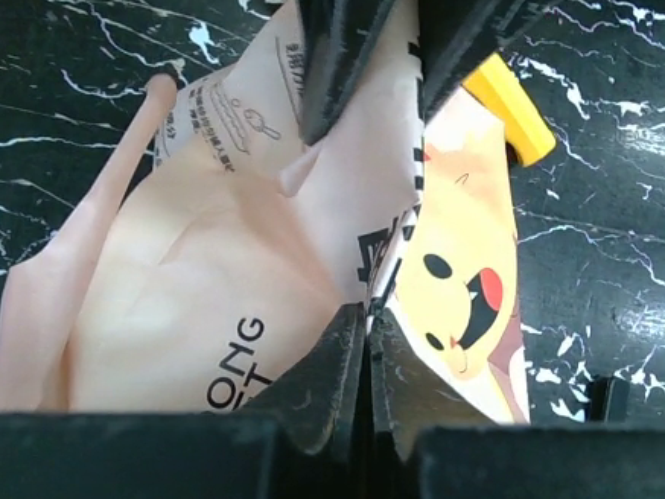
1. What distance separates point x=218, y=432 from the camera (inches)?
1.3
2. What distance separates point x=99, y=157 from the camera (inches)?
10.8
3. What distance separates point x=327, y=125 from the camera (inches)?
6.2
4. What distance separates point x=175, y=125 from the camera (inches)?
7.6
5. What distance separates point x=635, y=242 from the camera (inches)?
13.0
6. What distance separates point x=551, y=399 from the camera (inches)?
12.0
